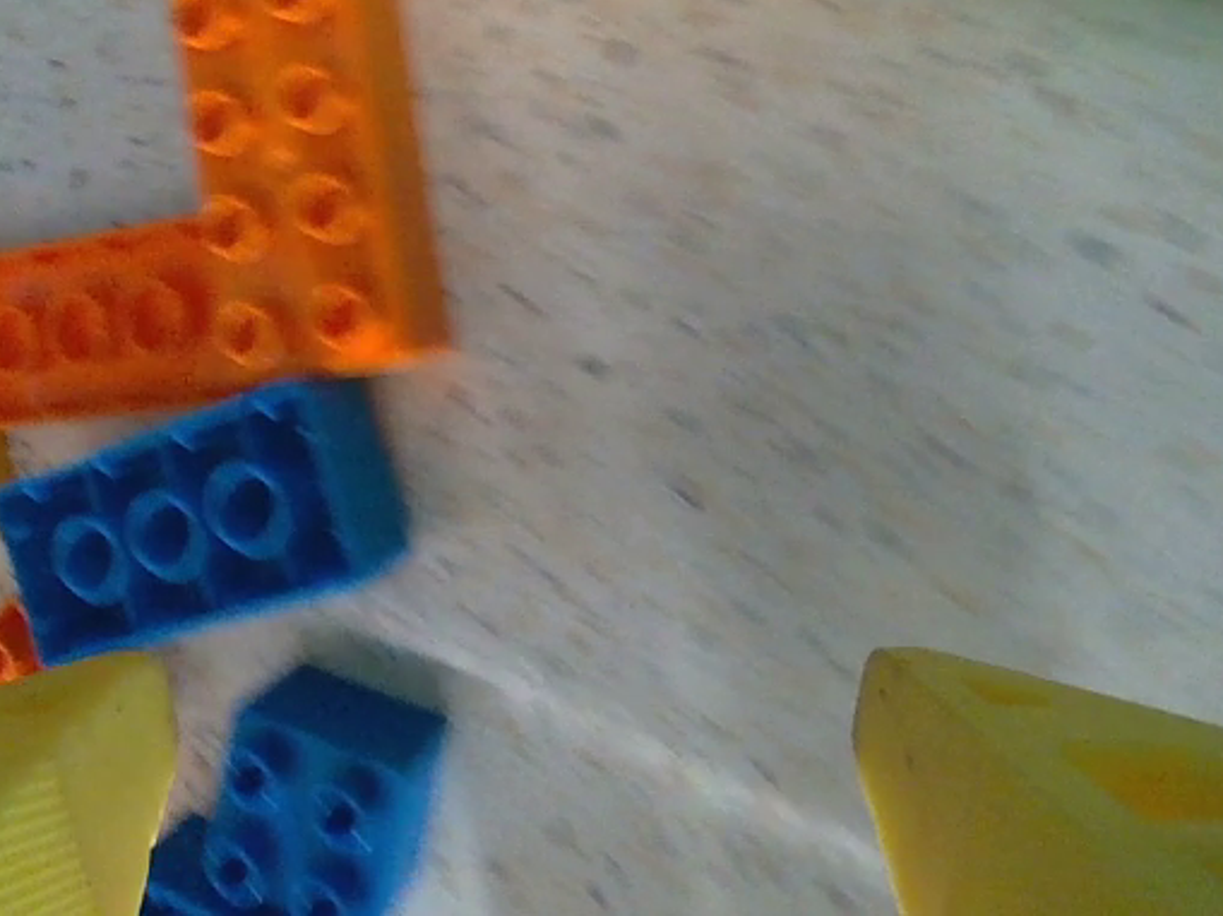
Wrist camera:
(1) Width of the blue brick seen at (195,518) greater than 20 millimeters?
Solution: yes
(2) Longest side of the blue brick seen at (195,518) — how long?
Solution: At full length, the blue brick seen at (195,518) measures close to 67 millimeters.
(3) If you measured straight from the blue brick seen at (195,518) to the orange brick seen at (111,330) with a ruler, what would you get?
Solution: The segment joining the blue brick seen at (195,518) and the orange brick seen at (111,330) has a length of 40 millimeters.
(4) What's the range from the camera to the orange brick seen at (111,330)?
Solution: Along the camera's viewing axis, the orange brick seen at (111,330) is 163 millimeters out.
